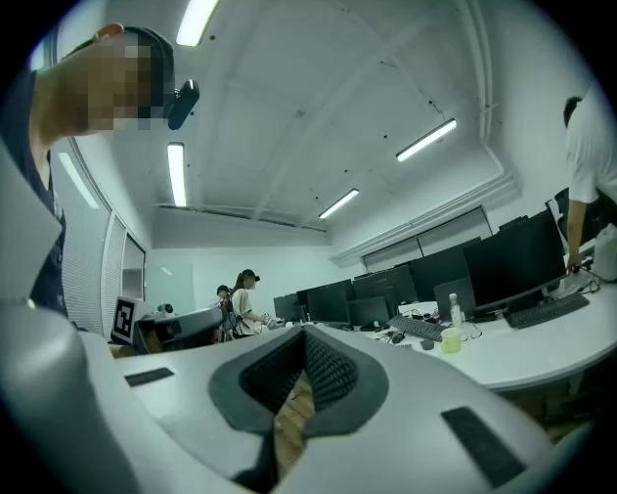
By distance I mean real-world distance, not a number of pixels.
(1) Determine the distance from point (216, 222) to point (414, 150).
Solution: Approximately 4.36m.
(2) For point (327, 266) and point (245, 265), whose distance to the camera is larger?
Solution: Point (327, 266) sits farther back.
(3) Depth order question: does point (365, 223) come after point (216, 222) going away from the camera? True or false?
Solution: True
(4) From the camera, how far is point (262, 309)?
Solution: It's 2.96m away.
(5) What's the distance to point (325, 223) from the camera position?
Solution: The camera is 5.33m from point (325, 223).
(6) How far back from the lens is point (414, 150)?
Solution: It's about 1.90m away.
(7) Roughly how far is point (365, 223) from point (262, 309) in the actual scene?
Solution: Estimated: 3.57m.
